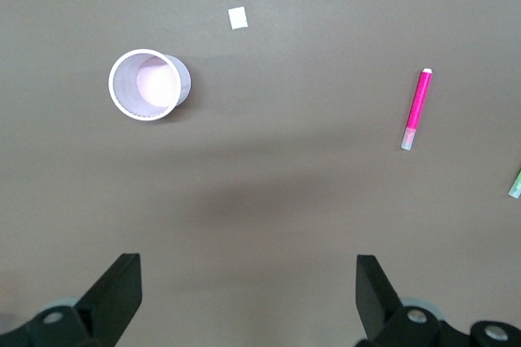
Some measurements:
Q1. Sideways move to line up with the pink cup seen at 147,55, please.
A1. Roughly 15.4 cm left for the pink cup seen at 147,55.

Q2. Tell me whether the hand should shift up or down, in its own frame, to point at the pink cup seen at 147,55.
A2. For pointing at the pink cup seen at 147,55, the required vertical shift in the end effector's frame is up.

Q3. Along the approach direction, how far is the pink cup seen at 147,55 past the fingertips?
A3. Roughly 32.2 cm.

